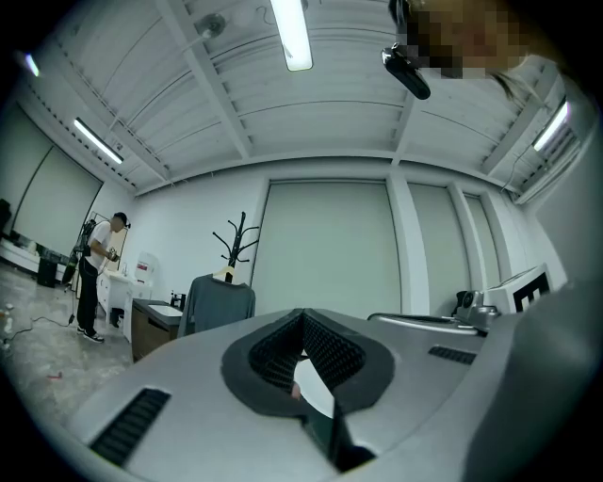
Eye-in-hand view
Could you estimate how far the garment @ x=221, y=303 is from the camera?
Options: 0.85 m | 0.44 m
0.85 m
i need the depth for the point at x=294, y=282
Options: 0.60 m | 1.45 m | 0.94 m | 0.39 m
1.45 m
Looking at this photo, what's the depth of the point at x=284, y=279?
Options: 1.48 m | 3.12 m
1.48 m
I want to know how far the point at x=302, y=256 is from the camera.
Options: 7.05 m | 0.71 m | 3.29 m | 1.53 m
1.53 m
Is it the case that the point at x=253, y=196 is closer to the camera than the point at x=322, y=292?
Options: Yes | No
No
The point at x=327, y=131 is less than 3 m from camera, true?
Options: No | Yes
Yes
